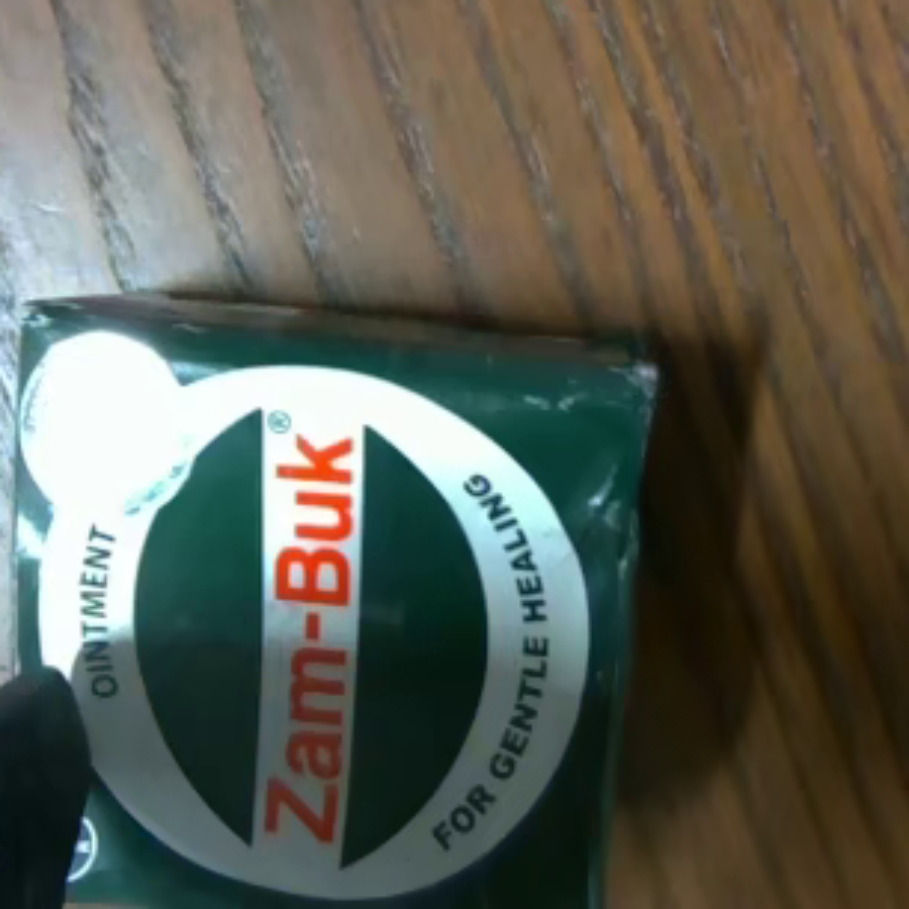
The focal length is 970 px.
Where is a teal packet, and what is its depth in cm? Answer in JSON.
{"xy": [328, 491], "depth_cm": 9.1}
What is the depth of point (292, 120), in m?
0.114
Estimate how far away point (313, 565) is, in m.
0.092
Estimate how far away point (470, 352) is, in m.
0.092
